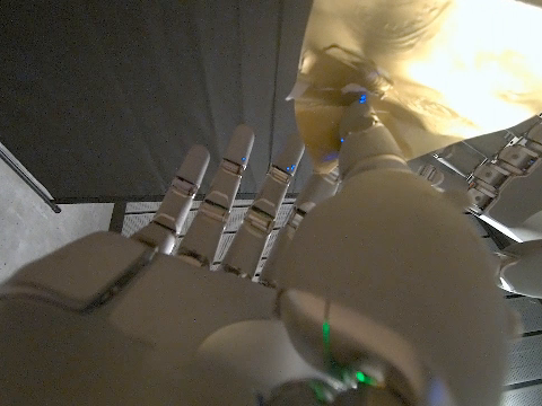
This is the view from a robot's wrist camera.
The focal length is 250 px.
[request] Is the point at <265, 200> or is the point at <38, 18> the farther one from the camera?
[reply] point at <38, 18>
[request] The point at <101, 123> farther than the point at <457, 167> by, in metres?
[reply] 0.391
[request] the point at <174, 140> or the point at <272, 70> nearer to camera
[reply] point at <272, 70>
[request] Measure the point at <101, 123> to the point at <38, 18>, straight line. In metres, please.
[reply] 0.226
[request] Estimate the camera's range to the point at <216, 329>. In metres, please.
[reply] 0.057
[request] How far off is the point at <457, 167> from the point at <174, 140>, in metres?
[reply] 0.673
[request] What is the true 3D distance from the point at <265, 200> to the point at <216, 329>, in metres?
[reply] 0.083
